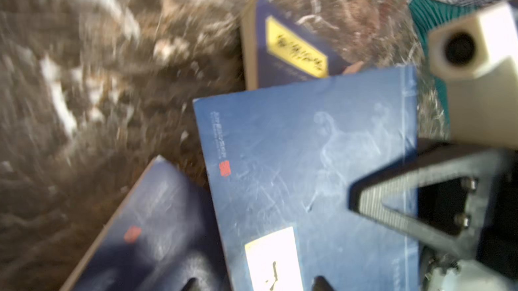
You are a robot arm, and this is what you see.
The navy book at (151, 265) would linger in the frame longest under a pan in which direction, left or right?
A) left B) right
A)
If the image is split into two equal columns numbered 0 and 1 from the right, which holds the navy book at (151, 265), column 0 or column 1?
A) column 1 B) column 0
A)
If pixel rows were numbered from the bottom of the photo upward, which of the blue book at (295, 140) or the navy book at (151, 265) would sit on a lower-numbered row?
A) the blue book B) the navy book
B)
